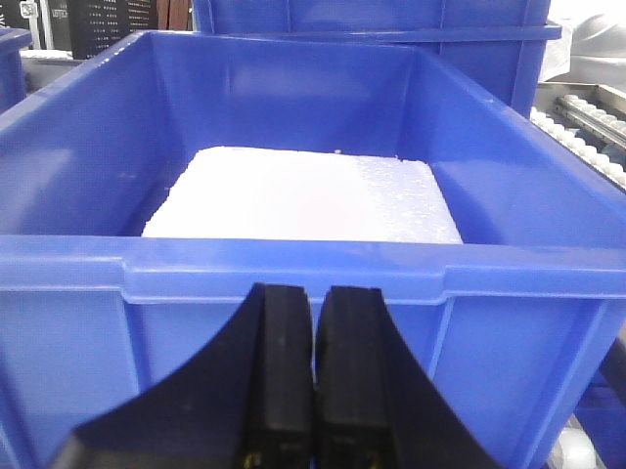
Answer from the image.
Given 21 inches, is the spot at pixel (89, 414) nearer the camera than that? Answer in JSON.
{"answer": true}
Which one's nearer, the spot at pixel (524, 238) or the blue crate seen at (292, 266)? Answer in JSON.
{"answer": "blue crate seen at (292, 266)"}
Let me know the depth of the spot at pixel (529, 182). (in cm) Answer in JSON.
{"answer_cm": 30.7}
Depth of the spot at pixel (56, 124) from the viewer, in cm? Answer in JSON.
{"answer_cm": 33.3}
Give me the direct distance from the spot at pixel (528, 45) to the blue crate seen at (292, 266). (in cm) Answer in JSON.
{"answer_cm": 58.4}
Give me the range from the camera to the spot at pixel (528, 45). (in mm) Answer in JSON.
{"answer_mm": 624}
